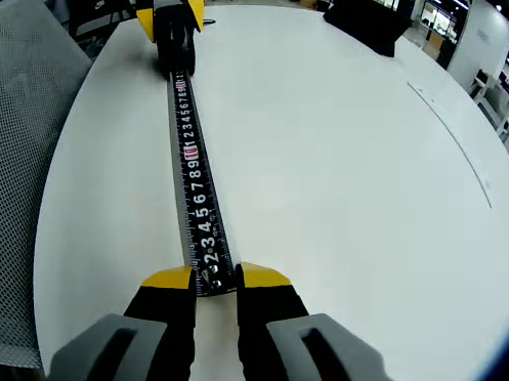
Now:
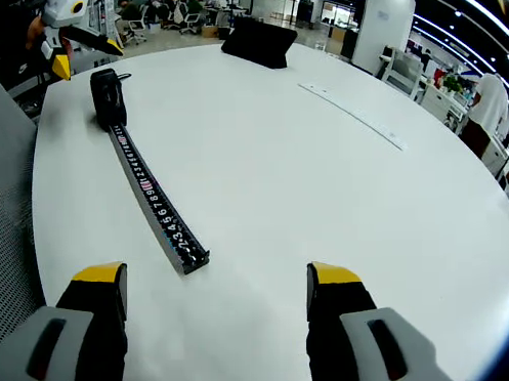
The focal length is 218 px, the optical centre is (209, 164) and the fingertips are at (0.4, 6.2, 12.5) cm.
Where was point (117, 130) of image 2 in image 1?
[178, 76]
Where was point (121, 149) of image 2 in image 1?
[174, 97]
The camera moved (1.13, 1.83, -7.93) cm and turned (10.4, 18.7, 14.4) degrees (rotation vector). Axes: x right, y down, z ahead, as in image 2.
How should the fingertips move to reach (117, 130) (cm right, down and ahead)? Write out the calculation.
Match in image 1: (178, 76)
Lens distortion: too large to triangulate
Depth: about 29.4 cm
Right of the camera: about -13.4 cm
Down from the camera: about -4.9 cm
From the fingertips = (right, down, depth) - fingertips = (-13.4, -4.9, 29.4) - (0.4, 6.2, 12.5) = (-13.8, -11.1, 16.9) cm
Between the fingers? no
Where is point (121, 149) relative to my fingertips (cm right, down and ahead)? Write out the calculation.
Match in image 1: (174, 97)
Lens distortion: too large to triangulate
Depth: about 26.6 cm
Right of the camera: about -11.4 cm
Down from the camera: about -2.0 cm
From the fingertips = (right, down, depth) - fingertips = (-11.4, -2.0, 26.6) - (0.4, 6.2, 12.5) = (-11.8, -8.2, 14.1) cm
Between the fingers? no
